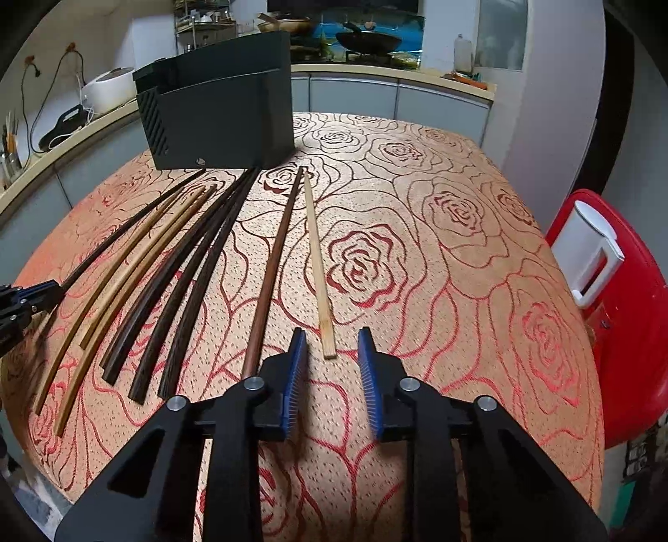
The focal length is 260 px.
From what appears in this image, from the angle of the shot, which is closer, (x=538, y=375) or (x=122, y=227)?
(x=538, y=375)

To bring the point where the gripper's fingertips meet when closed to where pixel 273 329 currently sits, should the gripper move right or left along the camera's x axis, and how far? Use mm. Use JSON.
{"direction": "left", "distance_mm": 33}

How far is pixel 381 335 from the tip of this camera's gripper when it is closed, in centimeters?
2.6

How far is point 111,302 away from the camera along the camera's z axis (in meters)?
0.140

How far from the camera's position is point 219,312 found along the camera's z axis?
0.467ft

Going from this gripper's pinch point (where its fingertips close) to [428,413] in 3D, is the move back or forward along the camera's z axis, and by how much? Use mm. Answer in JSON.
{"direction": "back", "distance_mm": 65}

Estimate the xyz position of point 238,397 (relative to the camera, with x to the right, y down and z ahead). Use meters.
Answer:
(-0.029, 0.039, 0.071)

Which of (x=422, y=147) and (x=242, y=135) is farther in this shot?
(x=422, y=147)

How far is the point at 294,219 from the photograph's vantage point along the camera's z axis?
0.667ft

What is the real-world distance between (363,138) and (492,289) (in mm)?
296

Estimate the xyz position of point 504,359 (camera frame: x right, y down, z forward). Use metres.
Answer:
(0.102, 0.051, 0.121)

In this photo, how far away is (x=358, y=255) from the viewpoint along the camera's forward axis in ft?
0.577

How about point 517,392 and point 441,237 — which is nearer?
point 517,392

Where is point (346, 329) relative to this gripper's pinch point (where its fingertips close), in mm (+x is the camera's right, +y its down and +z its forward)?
(7, -6, 8)

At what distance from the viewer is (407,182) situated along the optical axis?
0.831ft

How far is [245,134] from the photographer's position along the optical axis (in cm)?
23.9

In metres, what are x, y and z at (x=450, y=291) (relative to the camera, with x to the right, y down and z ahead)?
(0.077, 0.012, 0.156)

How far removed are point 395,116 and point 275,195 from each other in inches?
36.57

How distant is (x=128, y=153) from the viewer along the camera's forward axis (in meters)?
0.593

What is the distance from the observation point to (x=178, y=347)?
4.75 inches

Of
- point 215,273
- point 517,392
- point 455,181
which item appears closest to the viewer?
point 517,392

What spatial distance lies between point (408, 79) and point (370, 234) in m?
0.960

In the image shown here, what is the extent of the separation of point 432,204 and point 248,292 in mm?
182

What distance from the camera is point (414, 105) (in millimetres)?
830

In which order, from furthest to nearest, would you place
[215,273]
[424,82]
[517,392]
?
[424,82] > [215,273] > [517,392]

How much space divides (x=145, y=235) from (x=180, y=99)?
0.555ft

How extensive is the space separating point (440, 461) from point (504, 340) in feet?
0.378
